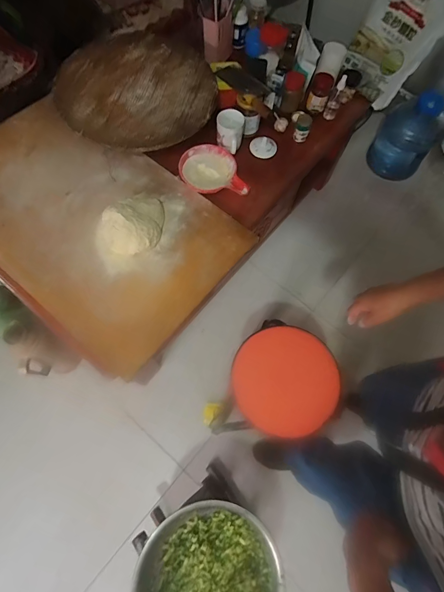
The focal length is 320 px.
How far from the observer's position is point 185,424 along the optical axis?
1.207 metres

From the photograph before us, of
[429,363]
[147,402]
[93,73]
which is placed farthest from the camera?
[147,402]

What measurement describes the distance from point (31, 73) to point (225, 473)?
1657mm

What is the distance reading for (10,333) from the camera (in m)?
0.936

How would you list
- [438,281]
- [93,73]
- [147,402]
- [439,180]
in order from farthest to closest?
[439,180] > [147,402] > [93,73] > [438,281]

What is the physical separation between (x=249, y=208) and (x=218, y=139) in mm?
222

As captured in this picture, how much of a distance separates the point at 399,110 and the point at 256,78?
79.1 centimetres

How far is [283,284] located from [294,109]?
667 mm

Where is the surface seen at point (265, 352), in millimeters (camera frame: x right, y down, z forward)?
(114, 148, 837)

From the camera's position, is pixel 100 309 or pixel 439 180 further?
pixel 439 180

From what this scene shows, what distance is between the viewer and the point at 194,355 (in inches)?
51.79

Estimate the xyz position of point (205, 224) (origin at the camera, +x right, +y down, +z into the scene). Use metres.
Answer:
(-0.046, -0.200, 0.896)

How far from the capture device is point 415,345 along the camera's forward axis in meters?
1.265

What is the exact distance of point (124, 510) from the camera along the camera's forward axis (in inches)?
45.83

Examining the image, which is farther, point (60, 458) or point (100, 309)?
point (60, 458)

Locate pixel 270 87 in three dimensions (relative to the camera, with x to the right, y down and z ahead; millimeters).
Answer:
(145, -625, 957)

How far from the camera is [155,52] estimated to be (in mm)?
990

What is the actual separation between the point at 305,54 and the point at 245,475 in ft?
4.552

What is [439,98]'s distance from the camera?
1.294 m

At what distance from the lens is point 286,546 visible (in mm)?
1030

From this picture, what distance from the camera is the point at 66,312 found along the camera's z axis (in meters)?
0.775

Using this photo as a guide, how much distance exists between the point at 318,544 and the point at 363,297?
92.2cm

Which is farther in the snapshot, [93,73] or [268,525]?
[268,525]
